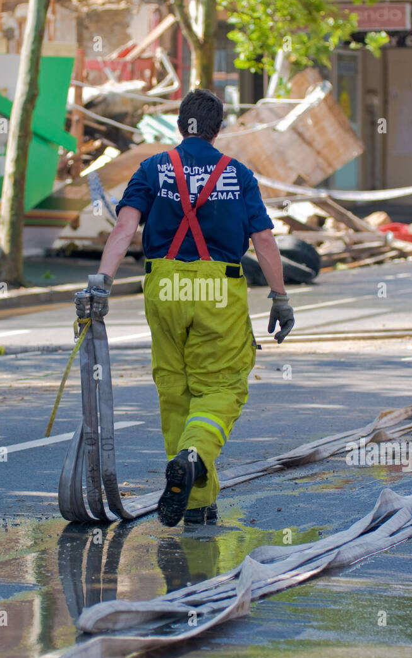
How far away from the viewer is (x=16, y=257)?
685 inches

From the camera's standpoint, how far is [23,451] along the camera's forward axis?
301 inches

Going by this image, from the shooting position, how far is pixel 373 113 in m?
34.9

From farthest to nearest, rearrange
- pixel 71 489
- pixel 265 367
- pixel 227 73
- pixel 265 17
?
pixel 227 73, pixel 265 17, pixel 265 367, pixel 71 489

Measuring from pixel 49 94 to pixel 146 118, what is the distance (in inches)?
108

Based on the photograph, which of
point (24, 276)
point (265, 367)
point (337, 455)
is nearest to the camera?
point (337, 455)

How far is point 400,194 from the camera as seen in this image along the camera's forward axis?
2238cm

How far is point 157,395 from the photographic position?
9782 mm

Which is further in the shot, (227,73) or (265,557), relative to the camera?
(227,73)

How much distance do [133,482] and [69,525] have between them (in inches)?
39.0

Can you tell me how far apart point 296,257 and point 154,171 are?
1224cm

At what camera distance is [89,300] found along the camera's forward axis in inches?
221

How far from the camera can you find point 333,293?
16.7m

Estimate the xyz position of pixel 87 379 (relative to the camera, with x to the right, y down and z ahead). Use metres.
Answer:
(-0.52, 0.22, 5.79)

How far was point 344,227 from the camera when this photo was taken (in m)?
23.0

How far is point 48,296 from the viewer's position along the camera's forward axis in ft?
55.5

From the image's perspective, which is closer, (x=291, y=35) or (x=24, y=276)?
(x=24, y=276)

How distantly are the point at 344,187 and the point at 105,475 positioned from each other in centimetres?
2864

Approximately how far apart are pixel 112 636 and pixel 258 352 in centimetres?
763

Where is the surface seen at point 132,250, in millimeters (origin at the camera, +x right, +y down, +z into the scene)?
(-1135, -1213, 20483)

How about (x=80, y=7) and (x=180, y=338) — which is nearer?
(x=180, y=338)

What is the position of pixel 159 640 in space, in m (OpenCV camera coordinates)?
(-0.15, 0.99, 4.25)

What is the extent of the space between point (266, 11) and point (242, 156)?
107 inches
